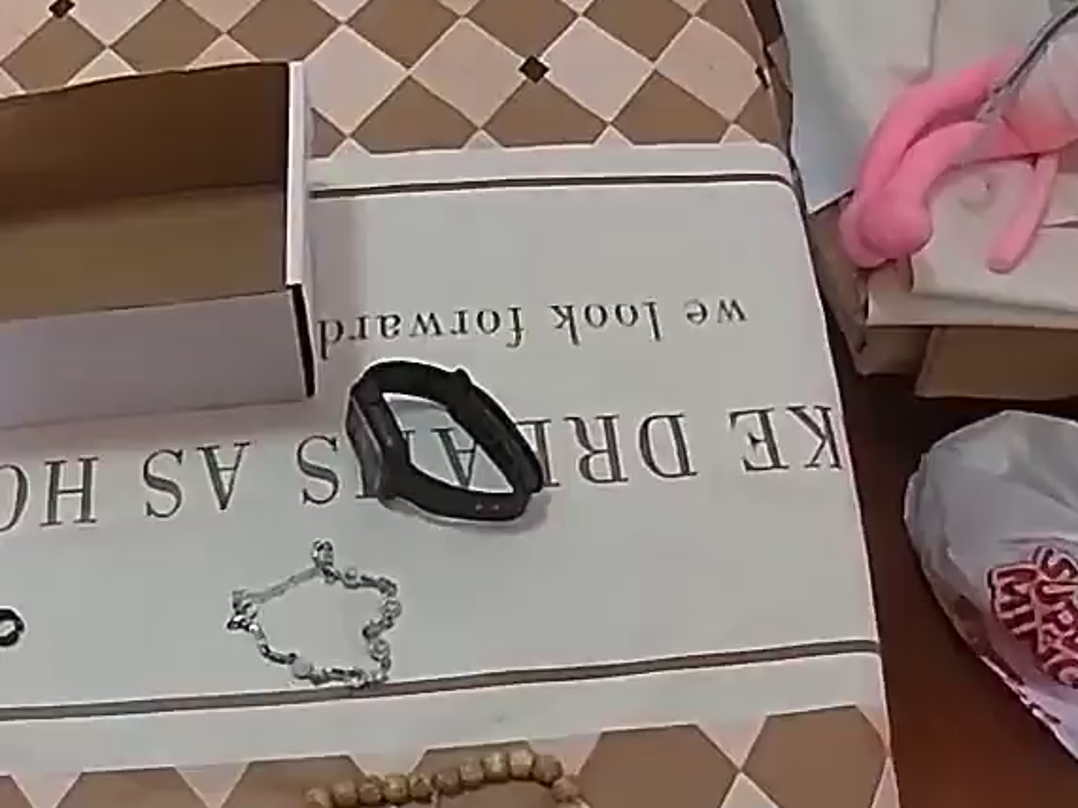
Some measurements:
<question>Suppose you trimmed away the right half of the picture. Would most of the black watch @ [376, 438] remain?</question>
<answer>yes</answer>
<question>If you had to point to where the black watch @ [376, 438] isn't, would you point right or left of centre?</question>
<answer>right</answer>
